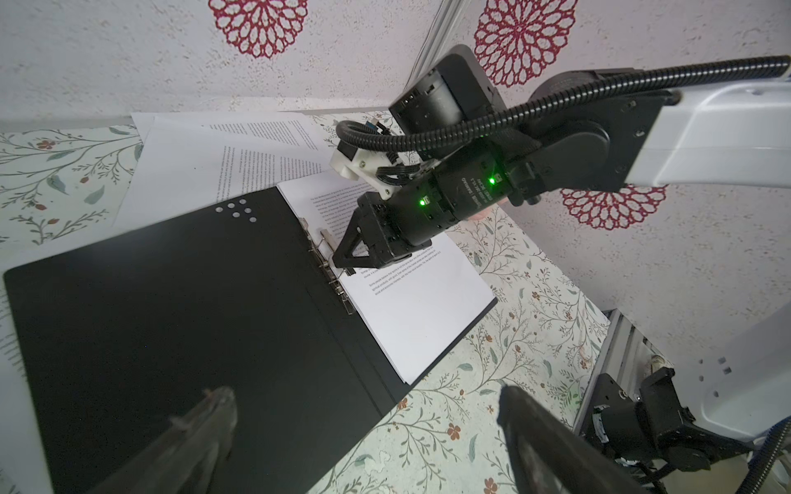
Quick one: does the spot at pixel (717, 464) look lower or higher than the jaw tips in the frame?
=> lower
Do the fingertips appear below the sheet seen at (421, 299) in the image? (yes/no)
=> yes
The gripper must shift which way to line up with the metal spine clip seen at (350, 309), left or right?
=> left
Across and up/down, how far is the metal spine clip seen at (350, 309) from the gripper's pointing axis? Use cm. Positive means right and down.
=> (-2.7, 15.6)
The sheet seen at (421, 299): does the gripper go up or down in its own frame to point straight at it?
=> down
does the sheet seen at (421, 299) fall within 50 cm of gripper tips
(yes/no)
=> yes
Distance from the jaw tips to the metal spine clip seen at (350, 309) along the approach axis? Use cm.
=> 23.9
